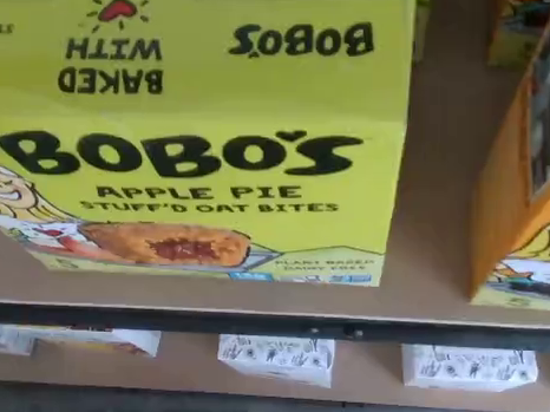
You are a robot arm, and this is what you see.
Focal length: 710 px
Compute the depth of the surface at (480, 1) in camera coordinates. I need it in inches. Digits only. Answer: 14.1
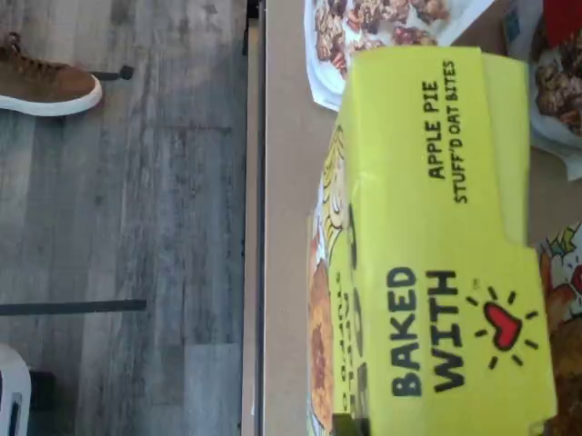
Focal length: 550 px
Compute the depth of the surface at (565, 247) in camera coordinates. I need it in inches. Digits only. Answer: 9.9
